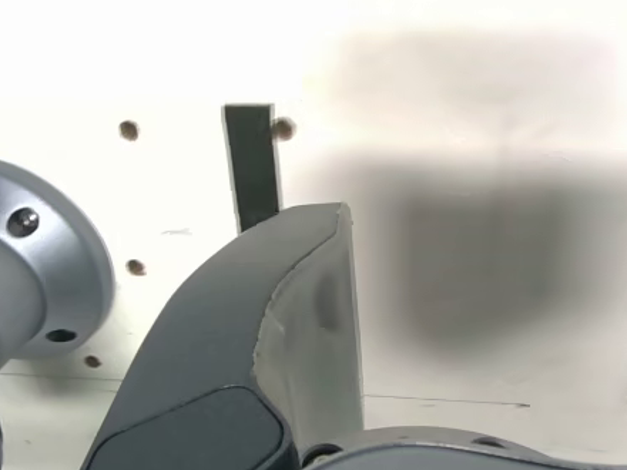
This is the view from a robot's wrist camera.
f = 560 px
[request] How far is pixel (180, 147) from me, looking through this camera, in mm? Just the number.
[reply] 235
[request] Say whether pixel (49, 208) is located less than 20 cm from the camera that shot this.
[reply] no
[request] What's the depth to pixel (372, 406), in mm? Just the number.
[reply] 287
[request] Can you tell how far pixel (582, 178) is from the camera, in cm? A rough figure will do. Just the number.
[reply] 22
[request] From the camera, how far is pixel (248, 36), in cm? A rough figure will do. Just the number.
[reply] 21
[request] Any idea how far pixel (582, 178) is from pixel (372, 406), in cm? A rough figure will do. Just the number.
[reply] 15
